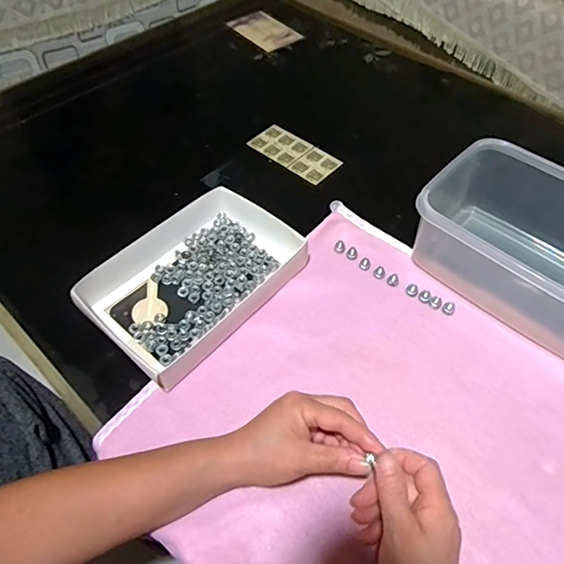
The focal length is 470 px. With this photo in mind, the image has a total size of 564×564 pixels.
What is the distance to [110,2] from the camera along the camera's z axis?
1171 millimetres

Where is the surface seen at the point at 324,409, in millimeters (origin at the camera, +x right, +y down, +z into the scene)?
(32, 98, 359)

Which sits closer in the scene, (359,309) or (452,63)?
(359,309)

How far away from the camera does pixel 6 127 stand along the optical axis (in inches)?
25.21

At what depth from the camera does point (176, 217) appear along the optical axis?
517mm

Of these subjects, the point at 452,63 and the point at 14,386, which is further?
the point at 452,63

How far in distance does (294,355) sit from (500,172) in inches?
13.35

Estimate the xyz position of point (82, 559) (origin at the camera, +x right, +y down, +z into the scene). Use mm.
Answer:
(-140, 195, 329)

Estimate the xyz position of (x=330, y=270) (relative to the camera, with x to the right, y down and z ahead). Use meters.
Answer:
(0.055, -0.013, 0.522)

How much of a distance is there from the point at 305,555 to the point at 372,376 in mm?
164

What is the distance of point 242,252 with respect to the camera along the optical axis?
1.747 ft

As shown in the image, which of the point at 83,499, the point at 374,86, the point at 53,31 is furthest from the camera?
the point at 53,31

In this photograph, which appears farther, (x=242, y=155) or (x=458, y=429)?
(x=242, y=155)

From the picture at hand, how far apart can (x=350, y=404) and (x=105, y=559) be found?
1.895 feet

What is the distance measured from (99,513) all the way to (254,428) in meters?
0.12

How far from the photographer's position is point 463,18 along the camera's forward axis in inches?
45.61

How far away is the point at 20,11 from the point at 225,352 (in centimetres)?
99.0

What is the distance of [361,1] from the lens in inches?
50.90

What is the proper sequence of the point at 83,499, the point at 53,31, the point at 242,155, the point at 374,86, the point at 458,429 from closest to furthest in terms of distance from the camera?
the point at 83,499 → the point at 458,429 → the point at 242,155 → the point at 374,86 → the point at 53,31

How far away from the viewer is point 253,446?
0.35 m

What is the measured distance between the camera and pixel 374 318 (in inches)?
19.22

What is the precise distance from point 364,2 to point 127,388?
1.28m

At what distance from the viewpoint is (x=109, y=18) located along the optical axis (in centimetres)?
119.2
